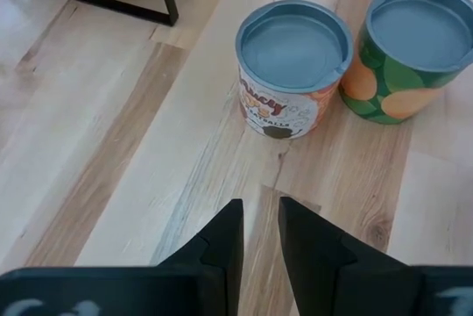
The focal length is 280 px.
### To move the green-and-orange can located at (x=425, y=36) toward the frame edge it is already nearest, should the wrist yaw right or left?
left

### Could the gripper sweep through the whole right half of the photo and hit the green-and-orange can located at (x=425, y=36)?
yes

